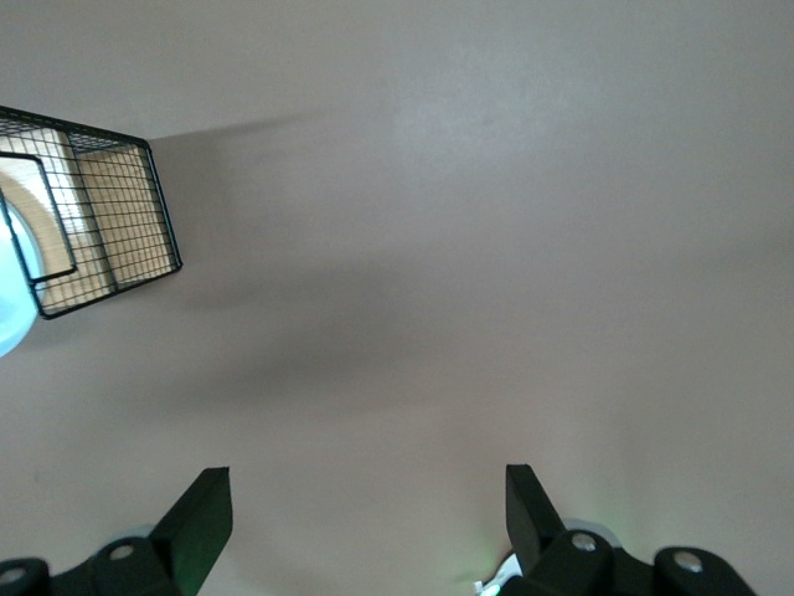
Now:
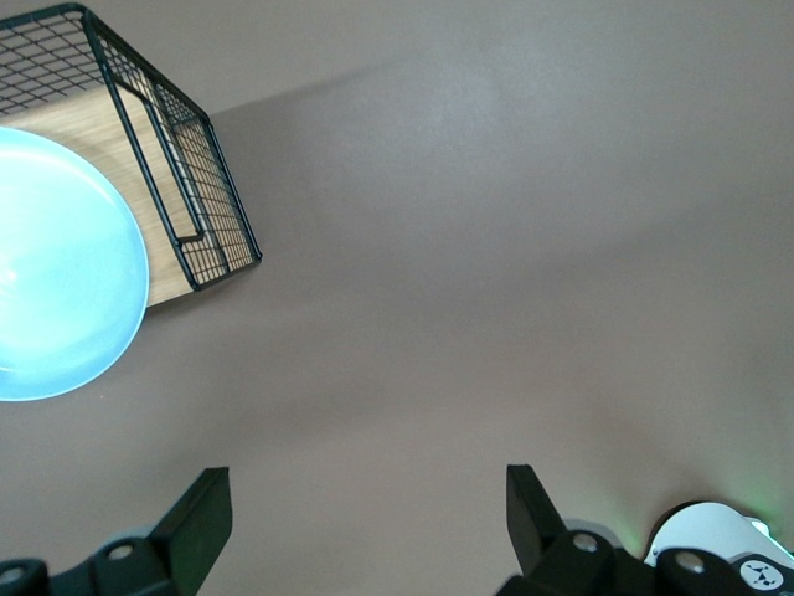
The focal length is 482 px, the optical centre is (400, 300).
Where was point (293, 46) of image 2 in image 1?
[227, 90]
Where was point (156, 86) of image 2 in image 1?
[70, 134]
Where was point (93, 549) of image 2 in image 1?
[22, 477]
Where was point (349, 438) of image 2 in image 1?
[240, 429]
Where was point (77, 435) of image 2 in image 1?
[18, 384]
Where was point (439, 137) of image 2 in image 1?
[348, 186]
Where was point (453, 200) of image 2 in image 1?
[354, 243]
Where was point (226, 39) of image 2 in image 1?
[170, 76]
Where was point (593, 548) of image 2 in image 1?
on the gripper
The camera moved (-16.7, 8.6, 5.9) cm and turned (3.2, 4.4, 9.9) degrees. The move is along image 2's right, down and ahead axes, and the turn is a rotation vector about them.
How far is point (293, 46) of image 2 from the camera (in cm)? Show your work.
Same point in image 1: (227, 90)
Lens distortion: small
With the camera's turn undone = (227, 90) rotated by (-3.2, -4.4, -9.9) degrees = (156, 151)
Disparity in x = 156 − 293 = -137 px
Pixels from centre = 156 − 400 = -244 px
Depth = (focal length × move right − pixels from centre × move ahead) / disparity = (482 × (-16.7) − (-244) × 5.9) / (-137) = (-8049.4 − (-1439.6)) / (-137) = -6609.8 / (-137) = 48.2 cm
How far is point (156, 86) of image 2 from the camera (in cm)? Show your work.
Same point in image 1: (70, 134)
Lens distortion: small
With the camera's turn undone = (70, 134) rotated by (-3.2, -4.4, -9.9) degrees = (-5, 219)
Disparity in x = -5 − 156 = -161 px
Pixels from centre = -5 − 400 = -405 px
Depth = (focal length × move right − pixels from centre × move ahead) / disparity = (482 × (-16.7) − (-405) × 5.9) / (-161) = (-8049.4 − (-2389.5)) / (-161) = -5659.9 / (-161) = 35.2 cm
